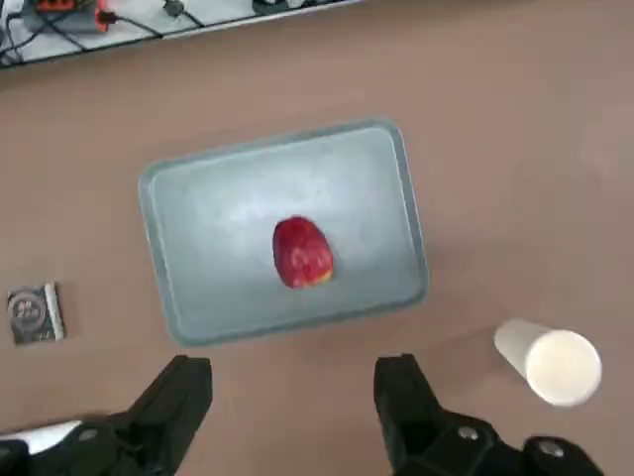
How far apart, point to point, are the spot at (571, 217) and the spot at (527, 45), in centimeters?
23.2cm
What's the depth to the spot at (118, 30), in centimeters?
50.3cm
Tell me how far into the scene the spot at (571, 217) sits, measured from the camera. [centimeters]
50.1cm
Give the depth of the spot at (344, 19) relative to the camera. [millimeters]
496mm
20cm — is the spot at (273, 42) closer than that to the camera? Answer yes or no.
no
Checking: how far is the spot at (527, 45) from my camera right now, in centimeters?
49.3cm
